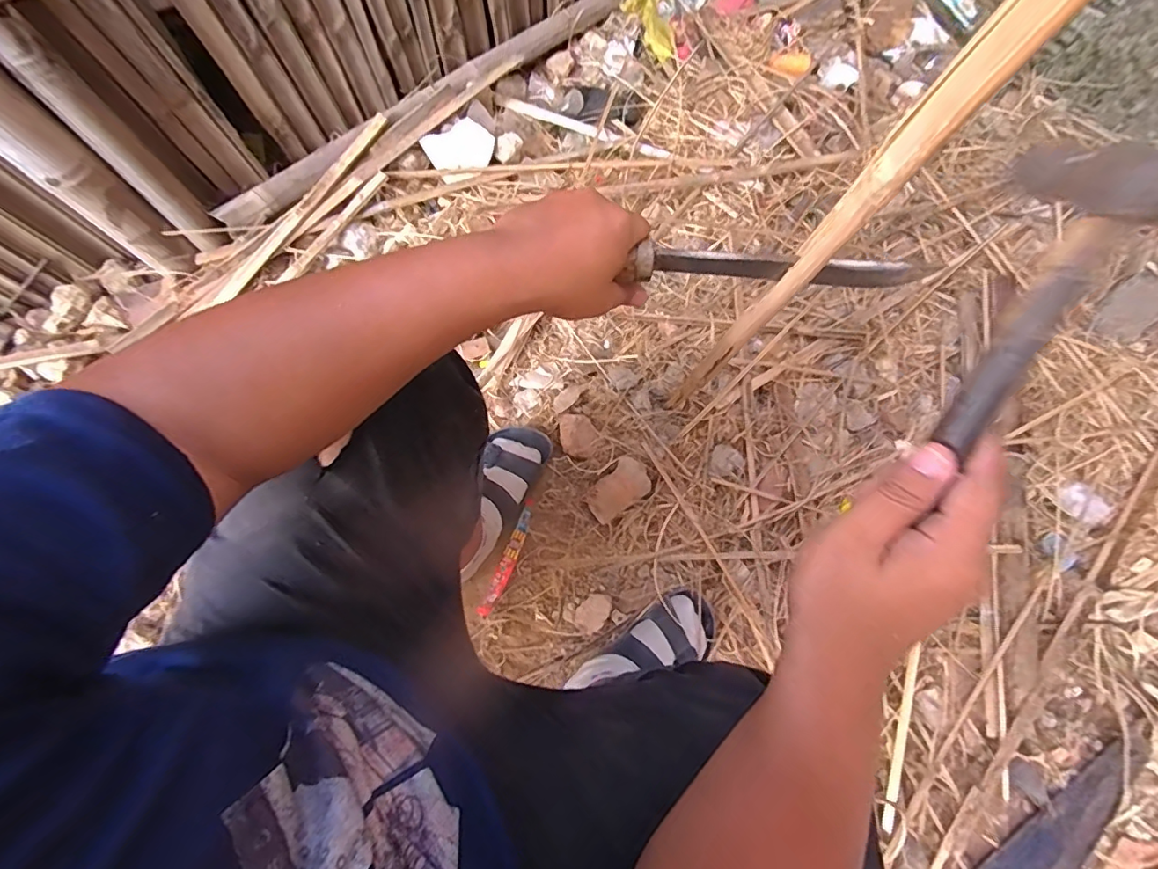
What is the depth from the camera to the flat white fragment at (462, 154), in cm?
86.3
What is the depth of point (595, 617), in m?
0.746
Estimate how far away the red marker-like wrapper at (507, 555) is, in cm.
78.1
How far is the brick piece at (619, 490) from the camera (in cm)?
77.5
